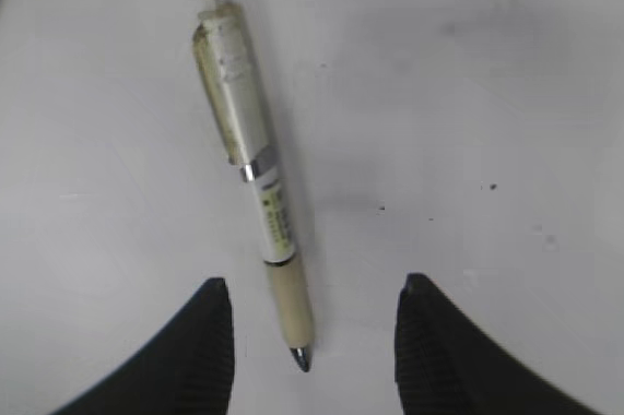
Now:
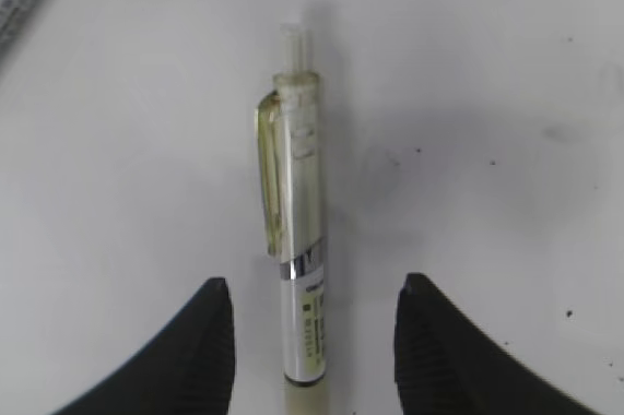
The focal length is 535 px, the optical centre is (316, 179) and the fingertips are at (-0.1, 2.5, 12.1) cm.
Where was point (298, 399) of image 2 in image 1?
[276, 275]
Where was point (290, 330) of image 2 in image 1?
[257, 222]
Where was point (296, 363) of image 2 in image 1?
[268, 247]
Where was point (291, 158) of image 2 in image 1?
[226, 81]
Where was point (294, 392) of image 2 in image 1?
[271, 270]
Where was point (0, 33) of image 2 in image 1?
out of view
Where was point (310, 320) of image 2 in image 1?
[272, 213]
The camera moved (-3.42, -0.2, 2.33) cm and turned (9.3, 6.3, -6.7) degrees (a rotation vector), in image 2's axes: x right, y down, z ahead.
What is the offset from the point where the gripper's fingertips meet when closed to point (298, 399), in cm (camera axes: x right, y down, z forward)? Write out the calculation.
Same point in image 1: (276, 275)
Lens distortion: small
Corrected for the turn = (276, 275) rotated by (-9.3, -6.3, 6.7) degrees = (196, 361)
Parallax in x = 196 - 298 = -102 px
Pixels from centre = 196 - 316 = -120 px
Depth = (focal length × move right - pixels from centre × move ahead) / parallax = (535 × (-3.42) - (-120) × 2.33) / (-102) = (-1829.7 - (-279.6)) / (-102) = -1550.1 / (-102) = 15.2 cm
Right of the camera = (x - centre x) × depth / focal length = (298 - 316) × 15.2 / 535 = -0.5 cm
Down from the camera = (y - centre y) × depth / focal length = (399 - 179) × 15.2 / 535 = 6.3 cm
From the fingertips = (right, down, depth) - fingertips = (-0.5, 6.3, 15.2) - (-0.1, 2.5, 12.1) = (-0.4, 3.8, 3.1) cm
Would closing now pinch that exact spot? no
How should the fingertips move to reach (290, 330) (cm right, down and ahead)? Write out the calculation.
Same point in image 1: (257, 222)
Lens distortion: small
Corrected for the turn = (257, 222) rotated by (-9.3, -6.3, 6.7) degrees = (184, 302)
Parallax in x = 184 - 290 = -106 px
Pixels from centre = 184 - 316 = -132 px
Depth = (focal length × move right - pixels from centre × move ahead) / parallax = (535 × (-3.42) - (-132) × 2.33) / (-106) = (-1829.7 - (-307.56)) / (-106) = -1522.14 / (-106) = 14.4 cm
Right of the camera = (x - centre x) × depth / focal length = (290 - 316) × 14.4 / 535 = -0.7 cm
Down from the camera = (y - centre y) × depth / focal length = (330 - 179) × 14.4 / 535 = 4.1 cm
From the fingertips = (right, down, depth) - fingertips = (-0.7, 4.1, 14.4) - (-0.1, 2.5, 12.1) = (-0.6, 1.6, 2.3) cm
Would closing now pinch that exact spot? no
